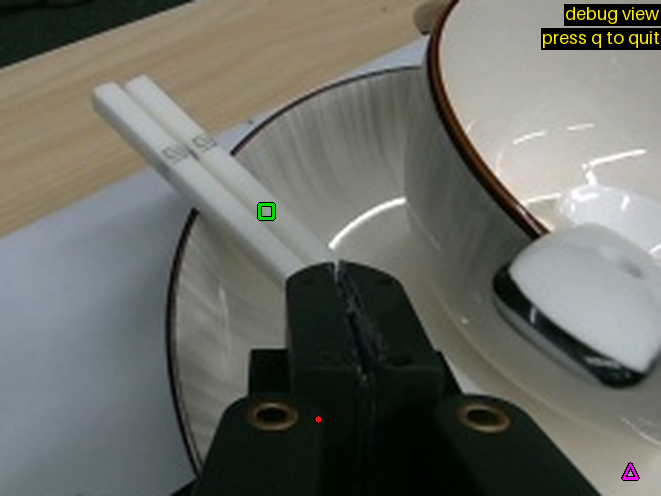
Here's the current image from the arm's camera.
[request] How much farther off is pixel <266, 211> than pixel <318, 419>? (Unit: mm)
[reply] ~62 mm.
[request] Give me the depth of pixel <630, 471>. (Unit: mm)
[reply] ~148 mm.
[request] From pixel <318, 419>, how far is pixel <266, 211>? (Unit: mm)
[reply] ~68 mm.
